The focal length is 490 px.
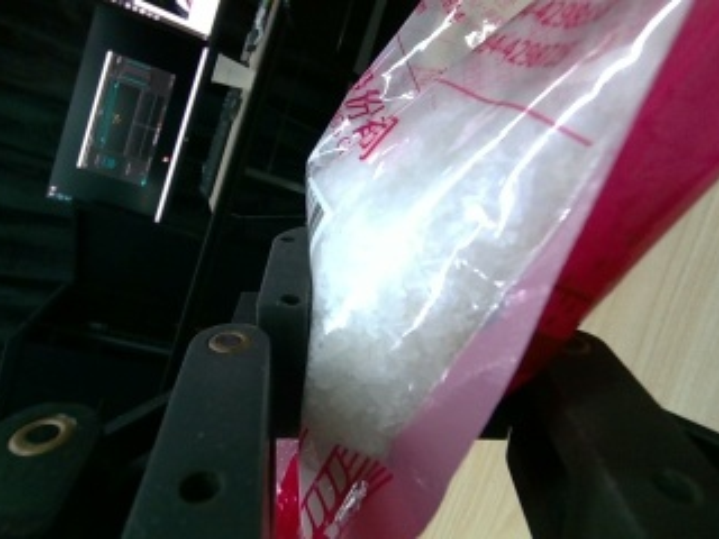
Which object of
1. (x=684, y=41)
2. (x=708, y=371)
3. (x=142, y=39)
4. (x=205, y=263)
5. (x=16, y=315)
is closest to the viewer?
(x=684, y=41)

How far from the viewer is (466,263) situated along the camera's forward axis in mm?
67

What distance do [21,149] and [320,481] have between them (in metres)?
2.16

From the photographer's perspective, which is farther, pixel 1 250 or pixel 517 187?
pixel 1 250

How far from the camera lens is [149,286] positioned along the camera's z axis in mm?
1746

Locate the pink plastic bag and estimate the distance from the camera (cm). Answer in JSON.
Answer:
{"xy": [490, 257], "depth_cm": 6.5}

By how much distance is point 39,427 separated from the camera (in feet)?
0.20

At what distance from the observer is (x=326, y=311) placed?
8.0 centimetres

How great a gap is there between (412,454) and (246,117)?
3.897ft

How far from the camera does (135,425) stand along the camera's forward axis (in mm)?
67

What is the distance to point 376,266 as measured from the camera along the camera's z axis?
0.08 metres

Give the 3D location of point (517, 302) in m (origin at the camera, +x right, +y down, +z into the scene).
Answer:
(0.020, 0.004, 0.062)

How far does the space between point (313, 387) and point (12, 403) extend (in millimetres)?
1718

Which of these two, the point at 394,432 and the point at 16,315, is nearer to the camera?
the point at 394,432

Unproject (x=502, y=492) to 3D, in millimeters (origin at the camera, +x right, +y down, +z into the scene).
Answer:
(79, 123, 271)

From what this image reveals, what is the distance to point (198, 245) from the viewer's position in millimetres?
1637

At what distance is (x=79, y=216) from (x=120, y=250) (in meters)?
0.17

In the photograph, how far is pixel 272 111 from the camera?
5.679 ft
